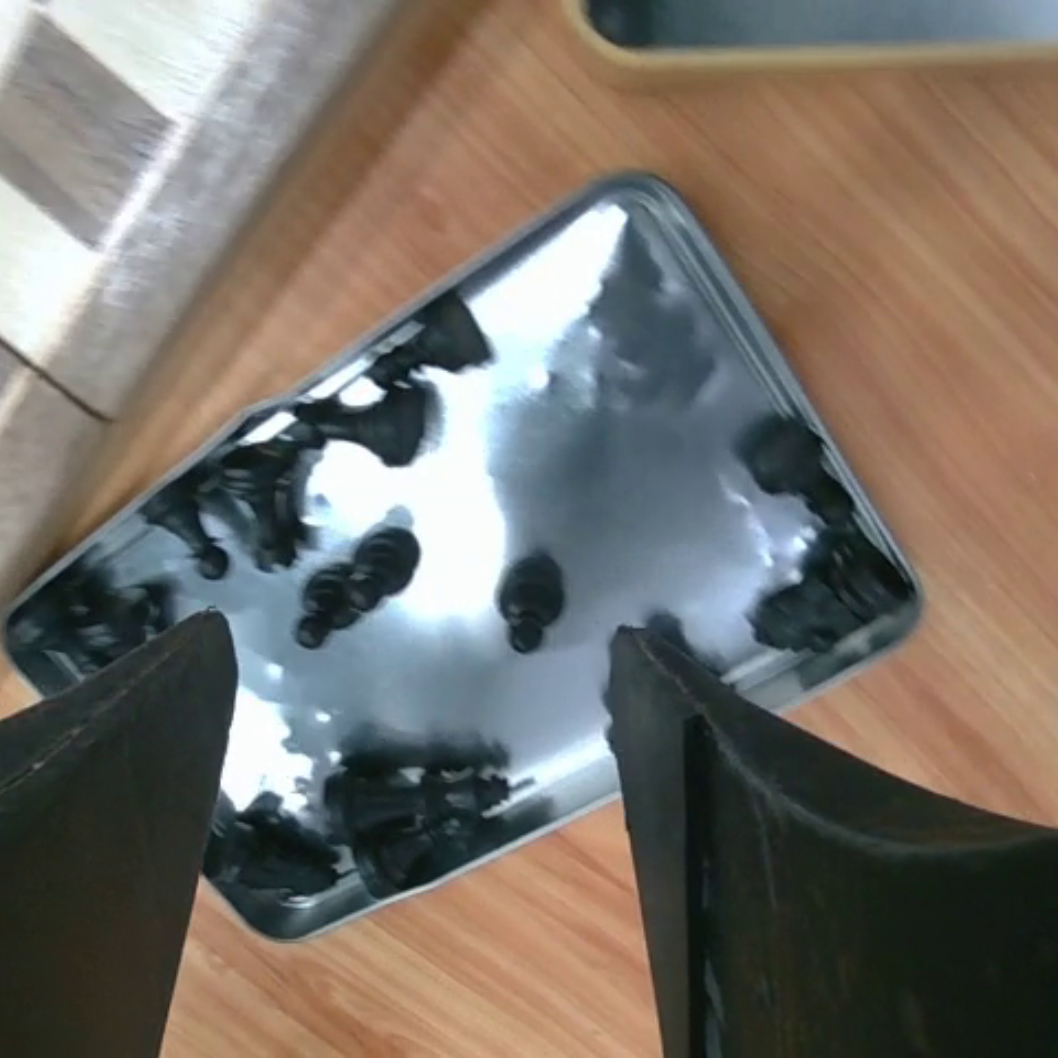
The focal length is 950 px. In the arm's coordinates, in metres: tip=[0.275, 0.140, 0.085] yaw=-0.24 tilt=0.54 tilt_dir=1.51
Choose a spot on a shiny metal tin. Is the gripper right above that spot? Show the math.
Shiny metal tin: pixel (578, 463)
Where the gripper would land: (466, 499)
Error right in the image ≈ 0.026 m
Error up in the image ≈ 0.009 m
Image right, in the arm's axes = (cos(yaw), sin(yaw)) = (cos(-0.24), sin(-0.24)) = (0.971, -0.238)
Image up, in the arm's axes = (-sin(yaw), cos(yaw)) = (0.238, 0.971)
Move = error right · image right + error up · image up = 0.026 · (0.971, -0.238) + 0.009 · (0.238, 0.971) = (0.027, 0.003) m
Target = tip + move = (0.275, 0.140) + (0.027, 0.003) = (0.302, 0.143) m
Distance to move = √(0.027² + 0.003²) = 0.027 m
Lined up (within 0.02 m)? 0.027 ≥ 0.02, so no
